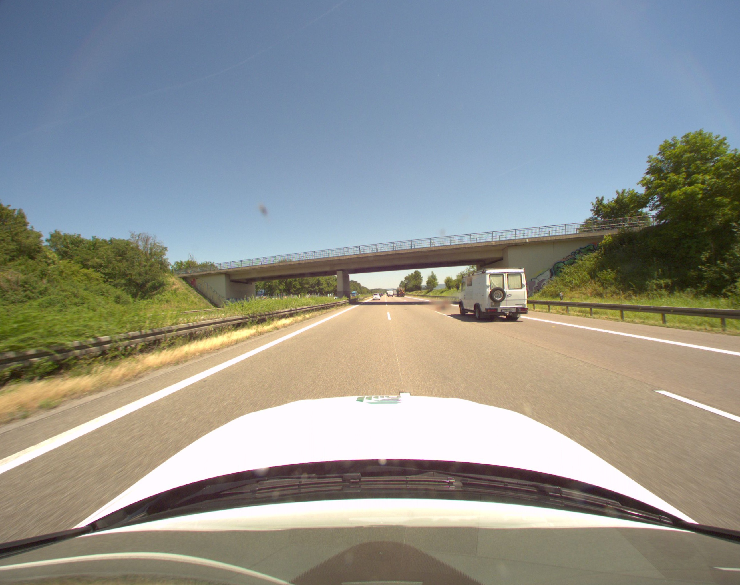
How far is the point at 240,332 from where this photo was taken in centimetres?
1069

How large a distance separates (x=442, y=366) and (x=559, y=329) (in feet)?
24.5

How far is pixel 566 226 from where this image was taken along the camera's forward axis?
95.7 ft

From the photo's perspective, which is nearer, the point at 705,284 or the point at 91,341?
the point at 91,341

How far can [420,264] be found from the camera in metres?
43.5

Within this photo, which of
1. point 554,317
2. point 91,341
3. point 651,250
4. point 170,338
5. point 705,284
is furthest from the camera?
point 651,250

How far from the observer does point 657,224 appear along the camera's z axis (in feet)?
83.3

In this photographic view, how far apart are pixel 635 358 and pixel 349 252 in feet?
112

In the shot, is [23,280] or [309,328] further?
[23,280]

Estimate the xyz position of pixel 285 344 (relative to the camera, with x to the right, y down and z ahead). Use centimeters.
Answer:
(-278, 166, 862)

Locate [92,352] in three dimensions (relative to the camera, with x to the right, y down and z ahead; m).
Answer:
(-5.98, 1.29, 5.87)

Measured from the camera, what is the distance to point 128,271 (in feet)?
139

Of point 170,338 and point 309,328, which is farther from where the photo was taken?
point 309,328

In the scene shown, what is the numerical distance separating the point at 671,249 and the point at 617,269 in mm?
3328

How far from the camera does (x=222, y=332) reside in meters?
10.4

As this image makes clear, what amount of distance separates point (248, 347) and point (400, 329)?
5805 mm

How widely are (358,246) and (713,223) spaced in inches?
1263

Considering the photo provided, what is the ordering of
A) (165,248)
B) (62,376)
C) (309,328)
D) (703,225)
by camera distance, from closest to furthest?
(62,376) < (309,328) < (703,225) < (165,248)

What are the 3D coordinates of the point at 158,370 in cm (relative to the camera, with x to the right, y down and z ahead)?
(-476, 171, 607)

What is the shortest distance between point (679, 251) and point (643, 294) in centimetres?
424

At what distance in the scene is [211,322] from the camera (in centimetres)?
986

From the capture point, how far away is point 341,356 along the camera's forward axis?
674 cm

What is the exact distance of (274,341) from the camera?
944 centimetres
